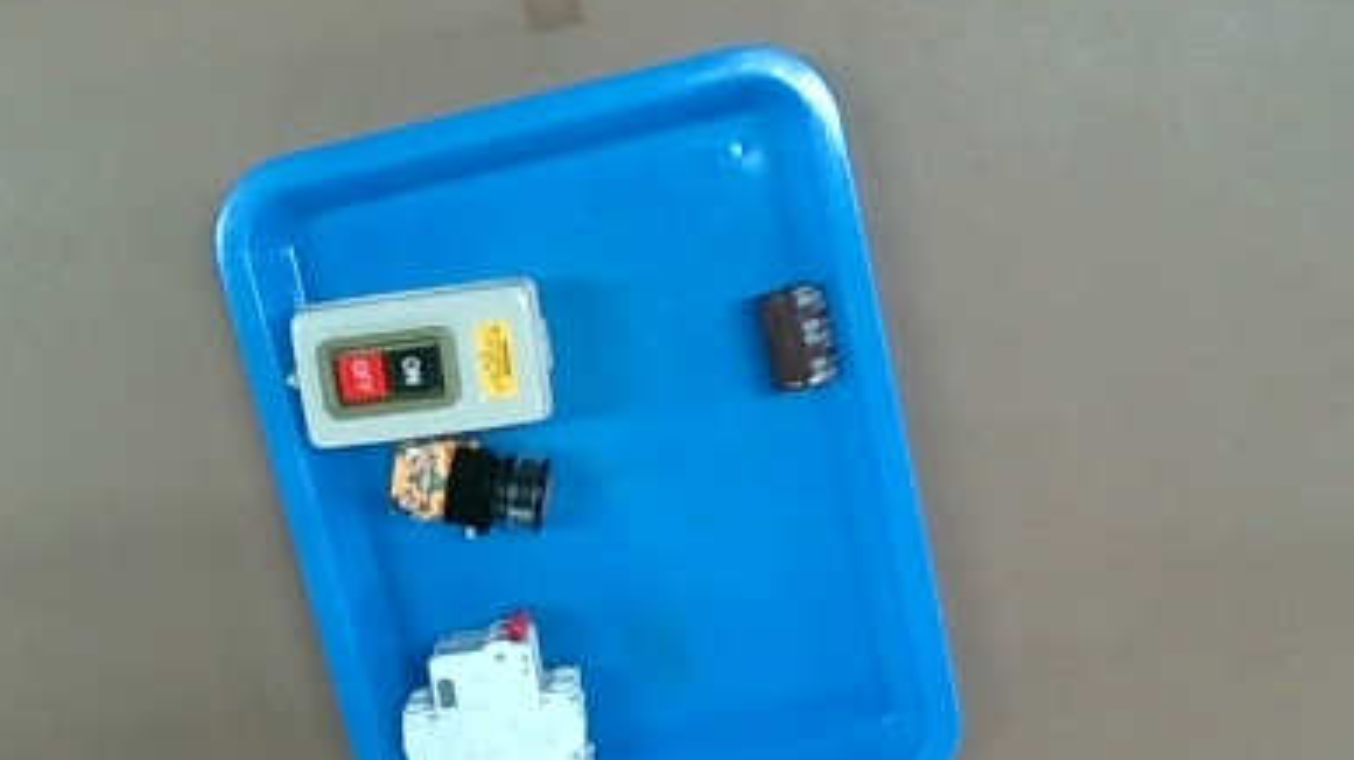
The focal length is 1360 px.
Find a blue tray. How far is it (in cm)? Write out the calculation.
Pixel: (865, 600)
Edges: (294, 549), (900, 405)
Span in the image = sqrt((900 - 294)^2 + (549 - 405)^2) = 623 px
Real span ≈ 26.5 cm
Distance = focal length * real span / span in the image = 1360 * 26.5 / 623 = 57.8 cm
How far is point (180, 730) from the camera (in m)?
0.628
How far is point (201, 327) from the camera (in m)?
0.595
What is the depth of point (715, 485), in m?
0.607
